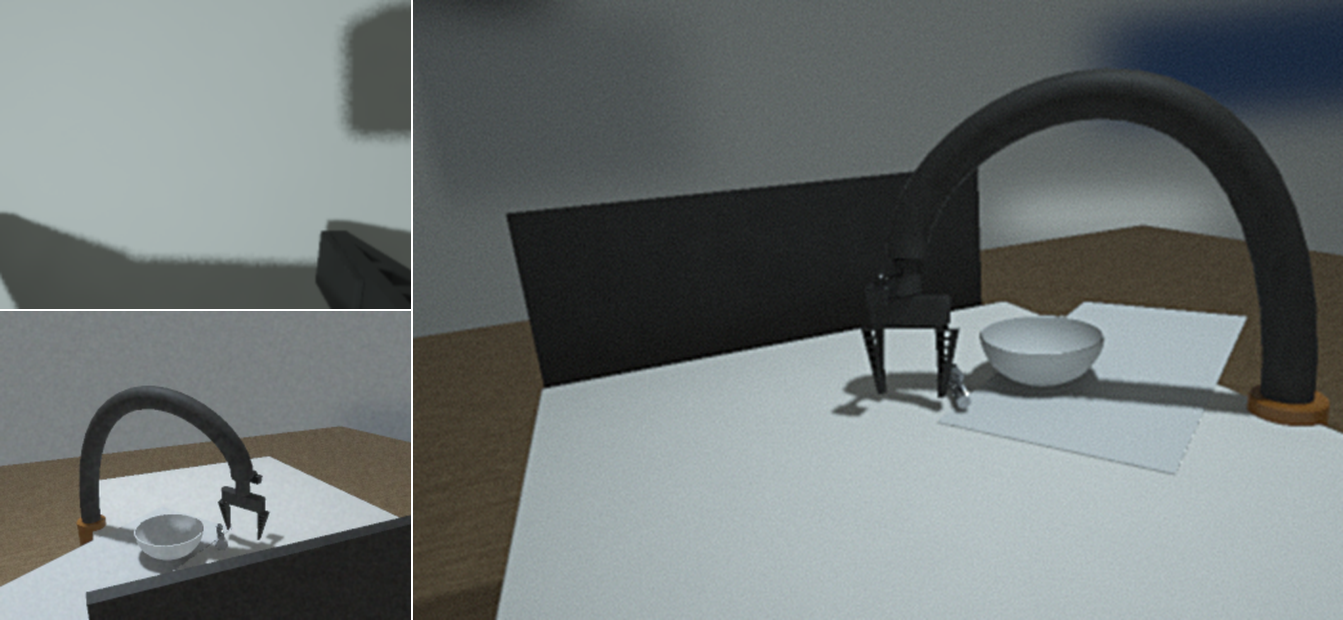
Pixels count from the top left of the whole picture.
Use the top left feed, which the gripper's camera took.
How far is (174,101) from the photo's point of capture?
6.29 inches

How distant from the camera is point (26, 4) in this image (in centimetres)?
15.9

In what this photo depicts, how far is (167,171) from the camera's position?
6.33 inches

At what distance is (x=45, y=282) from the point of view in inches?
6.39

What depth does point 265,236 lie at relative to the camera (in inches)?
6.36

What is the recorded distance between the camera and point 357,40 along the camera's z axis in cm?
15.9

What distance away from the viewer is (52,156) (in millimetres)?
161

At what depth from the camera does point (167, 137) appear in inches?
6.31

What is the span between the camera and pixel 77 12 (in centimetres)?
15.9
